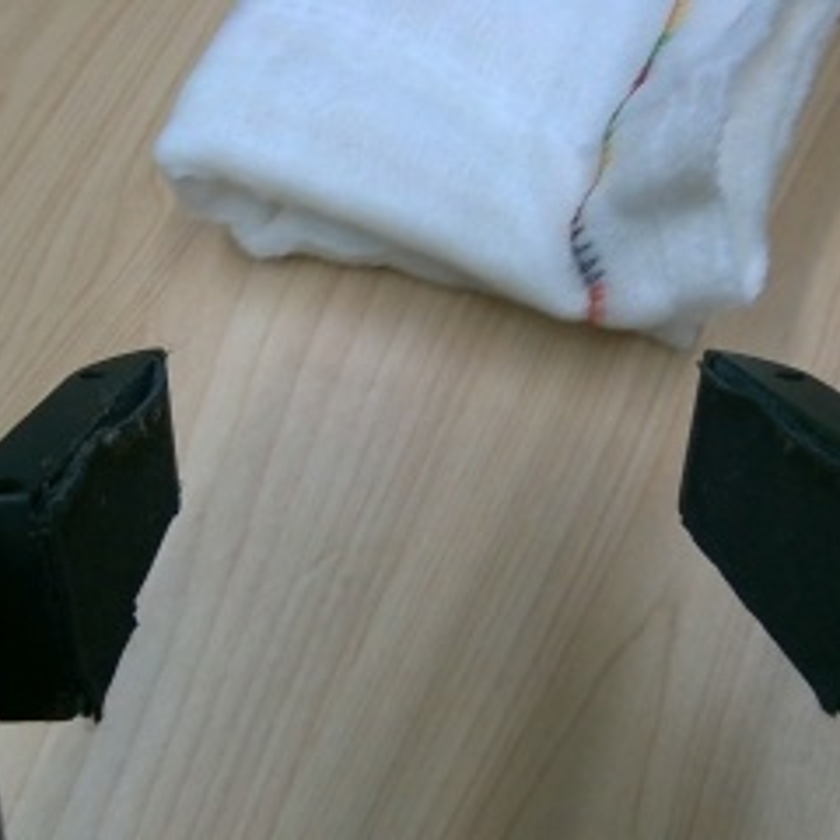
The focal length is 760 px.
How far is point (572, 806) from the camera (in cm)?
13.0
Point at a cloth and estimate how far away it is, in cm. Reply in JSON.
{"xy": [516, 148], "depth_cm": 15.5}
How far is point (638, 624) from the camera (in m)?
0.14
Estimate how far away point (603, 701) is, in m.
0.14
